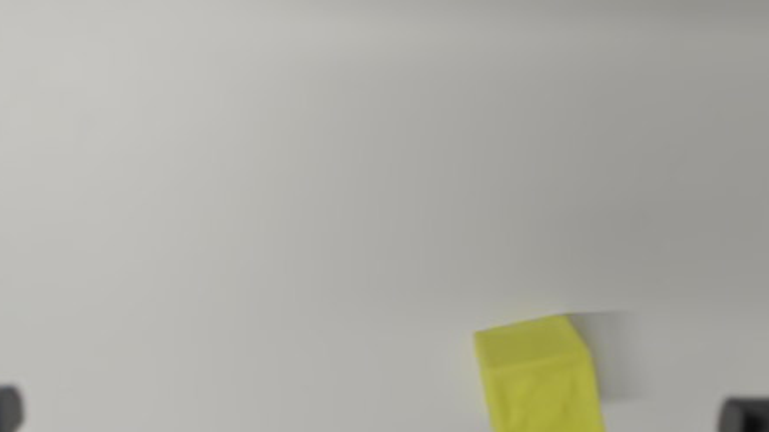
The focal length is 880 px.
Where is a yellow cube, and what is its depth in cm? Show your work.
Location: (540, 389)
Edge pixels: (486, 400), (595, 379)
Size in pixels = sqrt((595 - 486)^2 + (400 - 379)^2) = 111 px
True size ≈ 5.7 cm
Depth = focal length * true size / size in pixels = 880 * 5.7 / 111 = 45.2 cm
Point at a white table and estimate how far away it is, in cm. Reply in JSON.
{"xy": [243, 108], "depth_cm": 46.8}
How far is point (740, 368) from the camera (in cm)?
50.6
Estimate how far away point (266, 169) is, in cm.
47.5
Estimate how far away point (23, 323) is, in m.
0.49
